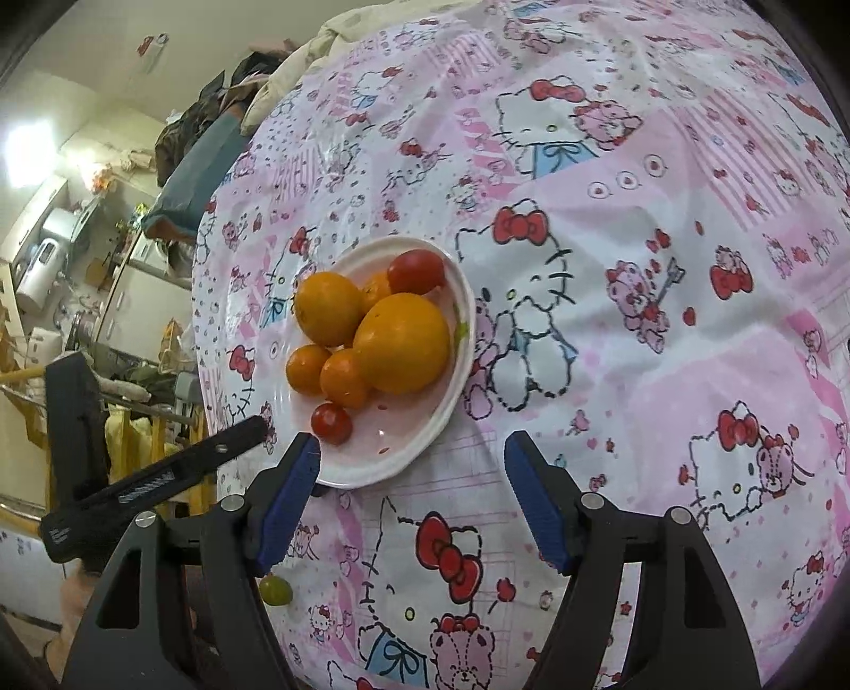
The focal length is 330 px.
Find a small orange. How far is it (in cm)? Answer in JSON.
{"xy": [343, 386], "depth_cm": 21.8}
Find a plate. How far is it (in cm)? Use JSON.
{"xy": [393, 427], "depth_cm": 21.9}
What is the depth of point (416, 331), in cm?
18.5
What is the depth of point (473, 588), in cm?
14.6
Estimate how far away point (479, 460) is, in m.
0.171
